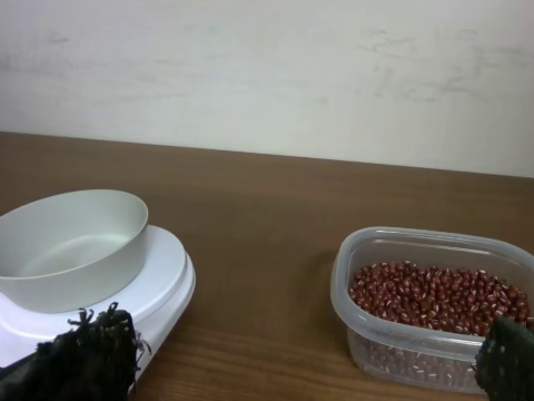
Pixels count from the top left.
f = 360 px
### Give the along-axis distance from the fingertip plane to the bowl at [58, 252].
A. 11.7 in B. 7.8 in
B

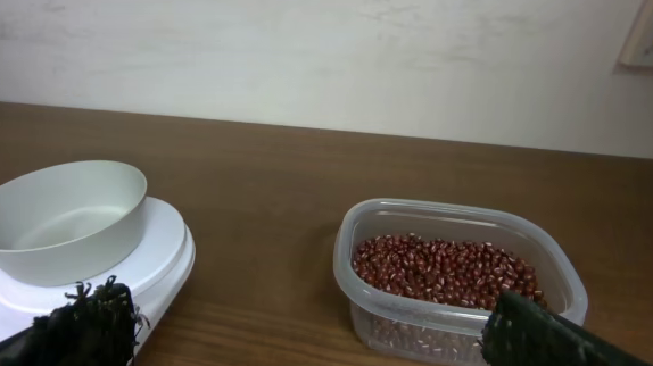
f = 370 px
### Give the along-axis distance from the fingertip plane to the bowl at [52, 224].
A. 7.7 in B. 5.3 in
A

